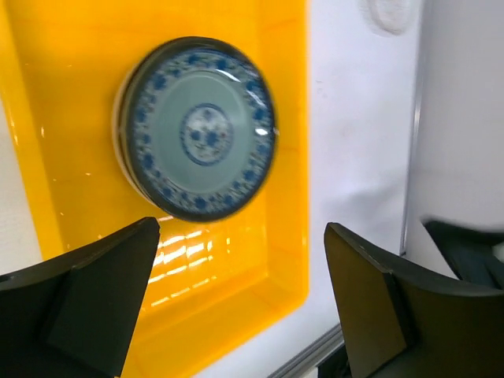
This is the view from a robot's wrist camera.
> Do you know how far the fingertips are from the blue plate seen at [198, 130] (cm)? Tell me briefly.
13.8 cm away.
> By how much should the gripper move forward to bring its tips level with the bin seen at [236, 267] (cm)? Tell me briefly.
Roughly 8.2 cm ahead of the tips.
> Estimate the left/right move needed to align the gripper with the bin seen at [236, 267]. (Unit: cm) Tell me briefly.
Looks like 1.3 cm left.
